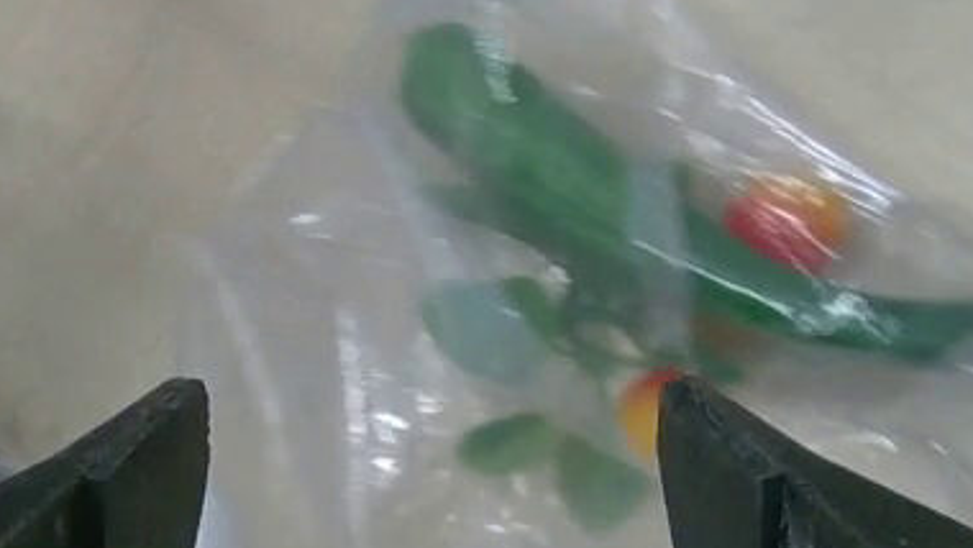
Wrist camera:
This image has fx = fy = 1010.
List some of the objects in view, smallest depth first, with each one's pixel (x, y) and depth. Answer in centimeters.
red tomato: [802, 224], 23.3 cm
red tomato: [638, 403], 25.1 cm
green leaf: [597, 490], 25.5 cm
green leaf: [523, 441], 26.5 cm
green leaf: [498, 331], 26.9 cm

